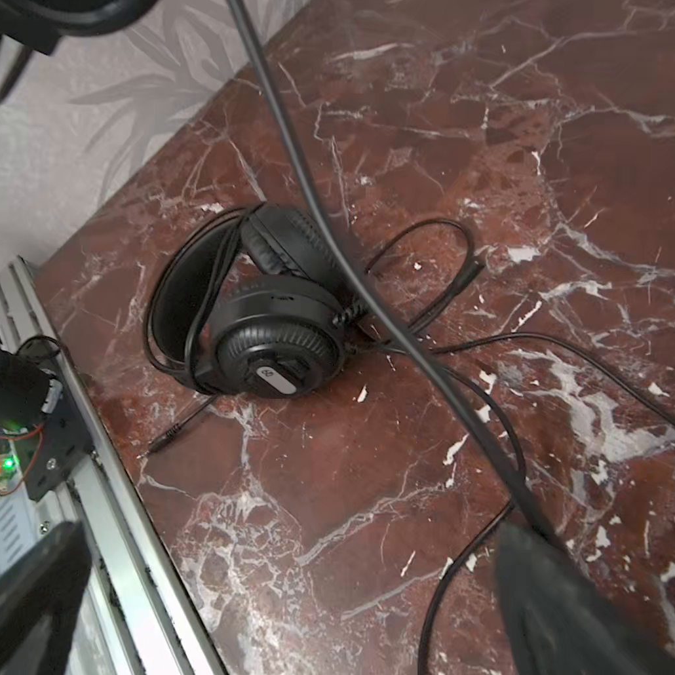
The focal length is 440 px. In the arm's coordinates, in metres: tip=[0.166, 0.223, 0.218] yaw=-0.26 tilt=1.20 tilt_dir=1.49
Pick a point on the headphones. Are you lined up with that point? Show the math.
Headphones: at (276, 348)
Spot straight below the gripper: (442, 624)
Error right in the image ≈ -0.061 m
Error up in the image ≈ 0.136 m
Image right, in the arm's axes = (cos(yaw), sin(yaw)) = (cos(-0.26), sin(-0.26)) = (0.966, -0.257)
Image up, in the arm's axes = (-sin(yaw), cos(yaw)) = (0.257, 0.966)
Move = error right · image right + error up · image up = -0.061 · (0.966, -0.257) + 0.136 · (0.257, 0.966) = (-0.024, 0.147) m
Target = tip + move = (0.166, 0.223) + (-0.024, 0.147) = (0.142, 0.370) m
Distance to move = √((-0.024)² + 0.147²) = 0.149 m
Lined up (within 0.02 m)? 0.149 ≥ 0.02, so no
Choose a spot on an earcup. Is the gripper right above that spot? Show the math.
Earcup: at (281, 236)
Spot straight below the gripper: (442, 624)
Error right in the image ≈ -0.050 m
Error up in the image ≈ 0.214 m
Image right, in the arm's axes = (cos(yaw), sin(yaw)) = (cos(-0.26), sin(-0.26)) = (0.966, -0.257)
Image up, in the arm's axes = (-sin(yaw), cos(yaw)) = (0.257, 0.966)
Move = error right · image right + error up · image up = -0.050 · (0.966, -0.257) + 0.214 · (0.257, 0.966) = (0.007, 0.220) m
Target = tip + move = (0.166, 0.223) + (0.007, 0.220) = (0.173, 0.443) m
Distance to move = √(0.007² + 0.220²) = 0.220 m
Lined up (within 0.02 m)? 0.220 ≥ 0.02, so no
